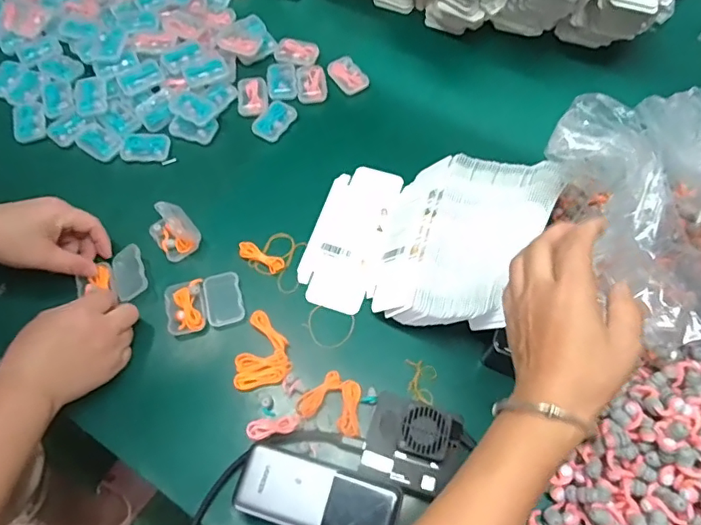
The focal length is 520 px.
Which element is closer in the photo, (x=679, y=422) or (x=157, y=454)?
(x=679, y=422)

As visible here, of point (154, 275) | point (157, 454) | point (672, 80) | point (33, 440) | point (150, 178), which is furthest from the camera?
point (672, 80)

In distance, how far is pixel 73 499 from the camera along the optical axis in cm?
100.0

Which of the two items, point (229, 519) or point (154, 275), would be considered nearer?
point (229, 519)

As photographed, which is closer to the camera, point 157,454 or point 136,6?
point 157,454

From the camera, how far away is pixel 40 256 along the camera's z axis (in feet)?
1.676

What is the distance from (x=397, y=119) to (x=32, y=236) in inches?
16.80

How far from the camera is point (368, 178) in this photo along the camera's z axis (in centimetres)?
61.3

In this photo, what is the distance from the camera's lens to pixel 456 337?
515mm

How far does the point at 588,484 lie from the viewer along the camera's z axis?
43.9 centimetres

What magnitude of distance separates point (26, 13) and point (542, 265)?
31.04 inches

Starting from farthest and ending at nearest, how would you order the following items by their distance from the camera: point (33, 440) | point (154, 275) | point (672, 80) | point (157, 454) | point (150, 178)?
point (672, 80) → point (150, 178) → point (154, 275) → point (157, 454) → point (33, 440)

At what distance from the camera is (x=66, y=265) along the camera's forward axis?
1.740ft

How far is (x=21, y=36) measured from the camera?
0.713 m

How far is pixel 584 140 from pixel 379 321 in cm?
25.0

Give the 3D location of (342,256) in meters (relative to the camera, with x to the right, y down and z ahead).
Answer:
(-0.009, -0.007, 0.563)

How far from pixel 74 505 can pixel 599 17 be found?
3.965 ft

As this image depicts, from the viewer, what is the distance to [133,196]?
2.002ft

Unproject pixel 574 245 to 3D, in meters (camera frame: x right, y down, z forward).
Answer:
(0.145, -0.011, 0.337)

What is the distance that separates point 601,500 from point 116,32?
2.450ft

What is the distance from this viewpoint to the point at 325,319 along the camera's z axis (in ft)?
1.753

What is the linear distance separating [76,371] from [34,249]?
139 mm

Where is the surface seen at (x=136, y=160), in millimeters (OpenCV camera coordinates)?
(-258, -124, 623)
